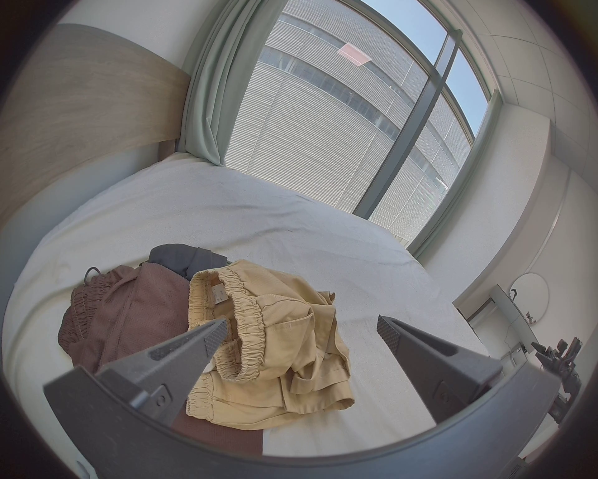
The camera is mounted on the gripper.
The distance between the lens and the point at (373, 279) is 600 mm.
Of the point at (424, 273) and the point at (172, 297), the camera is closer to the point at (172, 297).
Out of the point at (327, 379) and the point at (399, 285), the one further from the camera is the point at (399, 285).
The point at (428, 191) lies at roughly 1460 mm from the camera.
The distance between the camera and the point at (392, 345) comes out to 70 mm.
